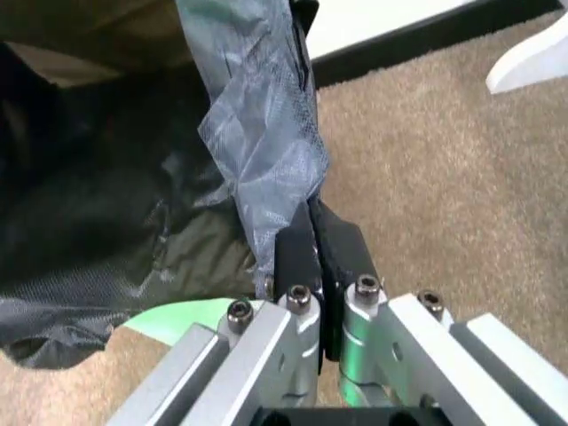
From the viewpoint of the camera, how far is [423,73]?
510mm

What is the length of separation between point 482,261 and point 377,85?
11.36 inches

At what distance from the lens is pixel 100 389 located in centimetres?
43.0

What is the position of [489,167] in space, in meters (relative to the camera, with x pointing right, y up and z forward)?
(0.299, 0.051, 0.406)

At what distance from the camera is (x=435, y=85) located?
1.614ft

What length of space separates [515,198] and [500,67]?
0.17 meters

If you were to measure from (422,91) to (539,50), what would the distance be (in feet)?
0.51

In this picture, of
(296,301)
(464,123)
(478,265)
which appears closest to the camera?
(296,301)

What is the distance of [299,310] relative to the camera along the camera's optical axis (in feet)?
0.28

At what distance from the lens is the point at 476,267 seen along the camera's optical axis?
1.173 ft

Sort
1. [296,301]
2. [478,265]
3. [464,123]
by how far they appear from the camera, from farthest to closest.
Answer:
[464,123], [478,265], [296,301]

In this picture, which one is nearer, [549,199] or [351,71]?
[549,199]

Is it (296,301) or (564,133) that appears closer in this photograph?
(296,301)

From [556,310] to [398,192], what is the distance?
0.666 feet

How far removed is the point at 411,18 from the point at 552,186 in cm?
28.8

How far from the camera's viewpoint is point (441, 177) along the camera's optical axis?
41.9 centimetres

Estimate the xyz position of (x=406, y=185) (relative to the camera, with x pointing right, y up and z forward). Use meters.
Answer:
(0.189, 0.032, 0.430)

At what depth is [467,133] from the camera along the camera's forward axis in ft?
1.44

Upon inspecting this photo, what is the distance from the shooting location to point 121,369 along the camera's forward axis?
43.5 cm

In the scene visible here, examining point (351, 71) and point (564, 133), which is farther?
point (351, 71)

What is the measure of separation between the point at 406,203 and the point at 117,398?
1.544 ft

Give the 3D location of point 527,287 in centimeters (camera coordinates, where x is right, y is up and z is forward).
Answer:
(29.1, -6.4, 33.4)

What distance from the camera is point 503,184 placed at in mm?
391
